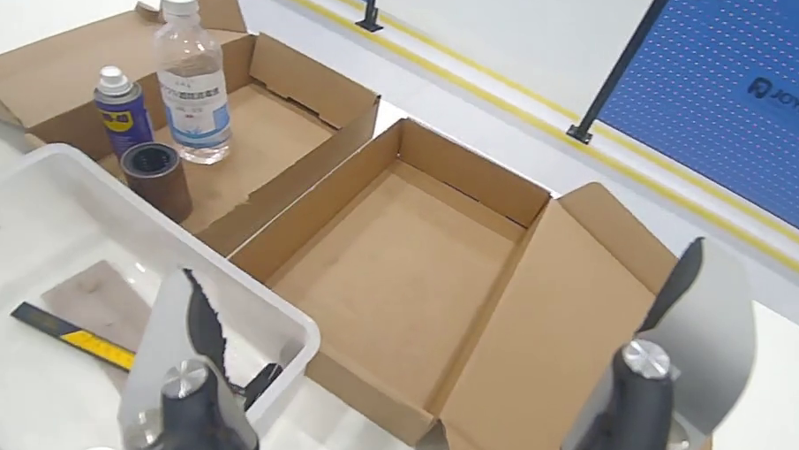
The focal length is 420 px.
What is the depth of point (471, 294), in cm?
46.7
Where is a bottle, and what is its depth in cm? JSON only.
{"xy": [191, 63], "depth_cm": 40.6}
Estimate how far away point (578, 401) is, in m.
0.377
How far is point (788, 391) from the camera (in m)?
0.485
